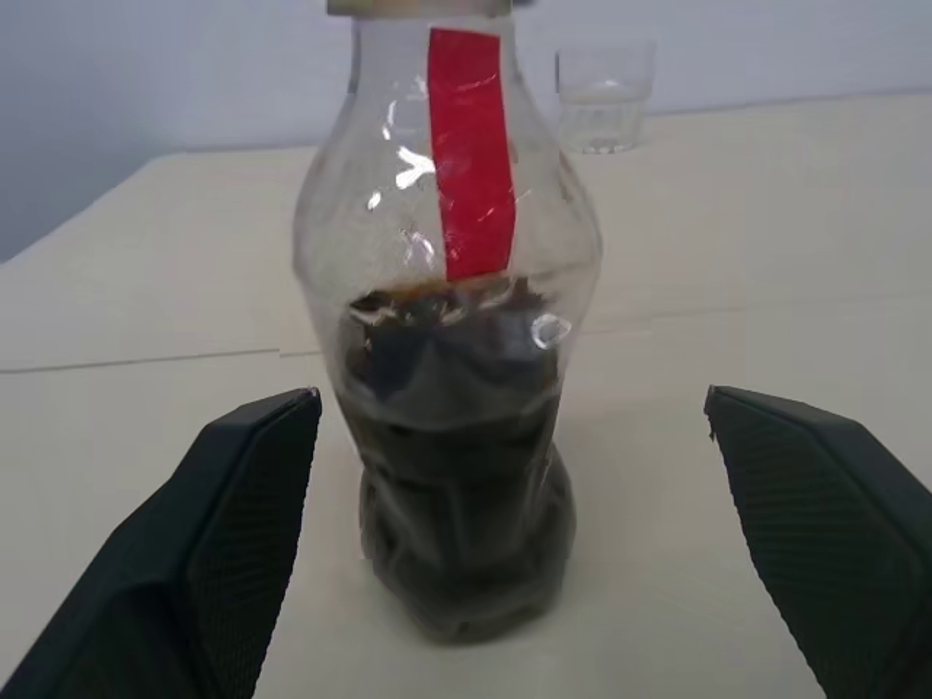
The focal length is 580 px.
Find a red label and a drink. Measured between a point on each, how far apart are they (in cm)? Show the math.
Red label: pixel (463, 61), depth ≈ 8.3 cm
Drink: pixel (506, 524), depth ≈ 12.4 cm
Gap across the image ≈ 8.0 cm
Depth gap = 12.4 - 8.3 = 4.1 cm
Straight-line distance = √(gap across the image² + depth gap²) = √(8.0² + 4.1²) = 9.0 cm
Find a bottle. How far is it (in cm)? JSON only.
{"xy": [447, 243], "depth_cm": 8.8}
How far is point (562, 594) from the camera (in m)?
0.154
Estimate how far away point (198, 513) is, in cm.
6.1
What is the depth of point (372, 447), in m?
0.112
